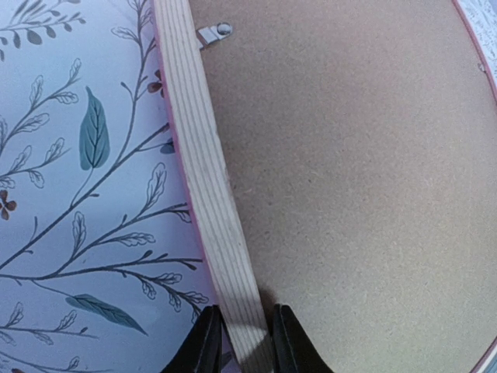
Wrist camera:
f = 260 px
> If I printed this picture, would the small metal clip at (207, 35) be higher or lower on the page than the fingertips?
In the picture, the small metal clip at (207, 35) appears higher than the fingertips.
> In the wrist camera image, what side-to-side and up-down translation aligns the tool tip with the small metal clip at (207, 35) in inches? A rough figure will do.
In the wrist camera view, aligning the jaws with the small metal clip at (207, 35) takes a move of 1 inch to the left and 4 inches up.
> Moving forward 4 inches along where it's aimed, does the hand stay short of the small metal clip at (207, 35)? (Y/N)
N
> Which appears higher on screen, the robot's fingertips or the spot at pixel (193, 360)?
The robot's fingertips are higher in the shot.
